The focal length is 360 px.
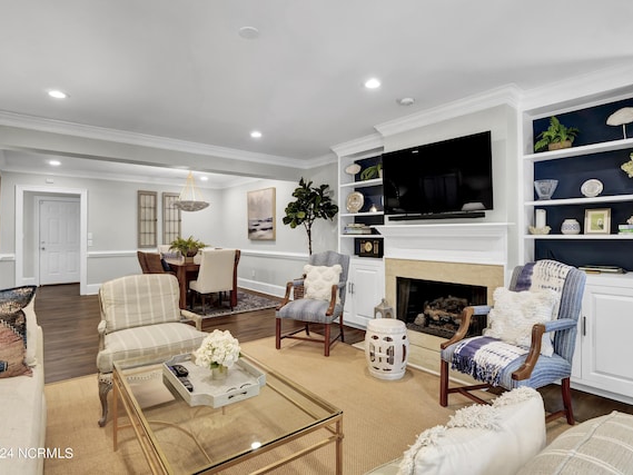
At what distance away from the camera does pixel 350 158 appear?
16.4ft

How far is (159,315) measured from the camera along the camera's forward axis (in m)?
2.99

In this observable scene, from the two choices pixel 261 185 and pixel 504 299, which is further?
pixel 261 185

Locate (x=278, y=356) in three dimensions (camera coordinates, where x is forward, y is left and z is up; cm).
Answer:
(358, 37, -118)

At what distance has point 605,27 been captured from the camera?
2074 mm

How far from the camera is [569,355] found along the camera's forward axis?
89.5 inches

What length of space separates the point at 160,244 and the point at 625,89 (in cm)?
798

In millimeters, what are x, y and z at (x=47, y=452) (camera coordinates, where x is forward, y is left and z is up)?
(2068, 1497, -1196)

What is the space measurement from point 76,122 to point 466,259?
4.19 m

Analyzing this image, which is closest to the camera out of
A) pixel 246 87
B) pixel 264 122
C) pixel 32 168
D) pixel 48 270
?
pixel 246 87

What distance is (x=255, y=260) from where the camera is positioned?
7.52 metres

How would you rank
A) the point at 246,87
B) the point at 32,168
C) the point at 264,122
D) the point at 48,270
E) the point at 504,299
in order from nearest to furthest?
the point at 504,299
the point at 246,87
the point at 264,122
the point at 32,168
the point at 48,270

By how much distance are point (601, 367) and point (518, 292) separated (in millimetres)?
873

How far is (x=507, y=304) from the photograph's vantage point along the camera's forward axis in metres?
2.46

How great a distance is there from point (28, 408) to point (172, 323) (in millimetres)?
1327

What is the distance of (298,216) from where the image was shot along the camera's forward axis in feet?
17.1

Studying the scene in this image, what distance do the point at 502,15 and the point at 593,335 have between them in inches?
91.7

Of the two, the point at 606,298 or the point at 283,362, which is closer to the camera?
the point at 606,298

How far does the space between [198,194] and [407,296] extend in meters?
5.14

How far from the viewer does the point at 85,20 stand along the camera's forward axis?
2066 mm

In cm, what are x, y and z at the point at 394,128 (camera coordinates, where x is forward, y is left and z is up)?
(386, -84, 118)

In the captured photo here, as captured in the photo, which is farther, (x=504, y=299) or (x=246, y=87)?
(x=246, y=87)

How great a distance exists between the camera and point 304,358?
3.51 meters
